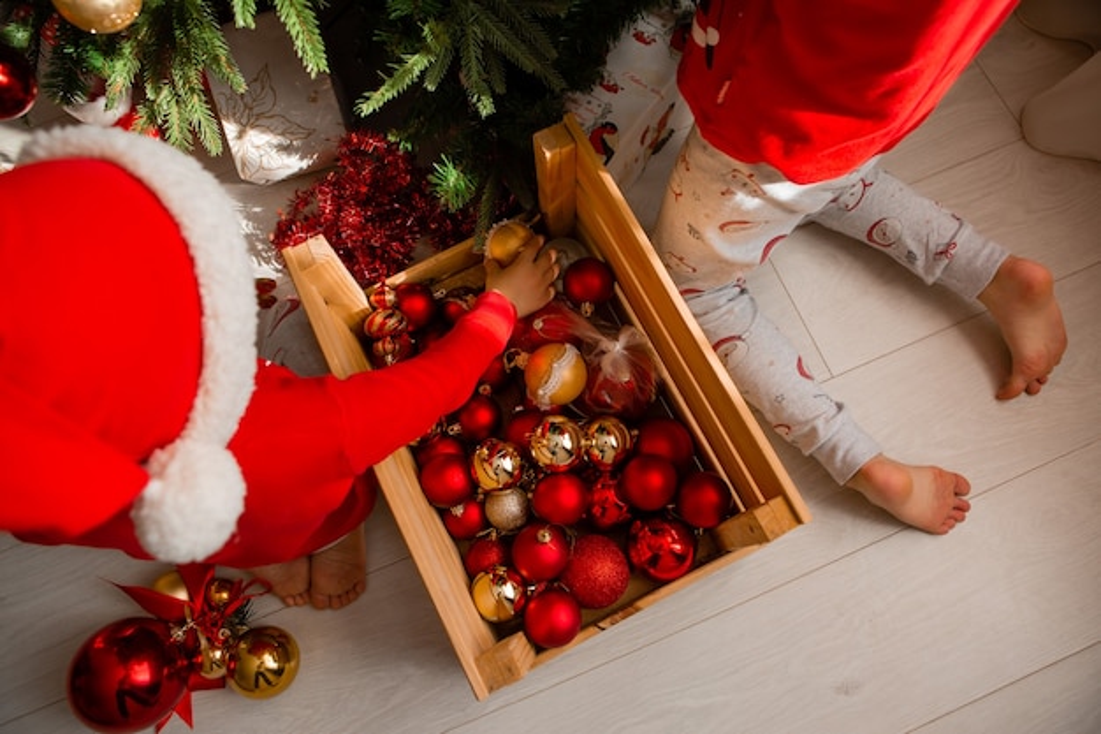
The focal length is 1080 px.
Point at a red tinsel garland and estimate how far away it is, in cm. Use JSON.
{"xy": [371, 210], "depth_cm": 116.8}
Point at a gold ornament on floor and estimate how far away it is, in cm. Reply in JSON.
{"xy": [262, 662], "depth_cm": 113.3}
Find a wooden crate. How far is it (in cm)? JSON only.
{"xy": [681, 393], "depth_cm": 113.2}
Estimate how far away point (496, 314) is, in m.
1.061
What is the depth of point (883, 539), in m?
1.234
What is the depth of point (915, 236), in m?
1.234
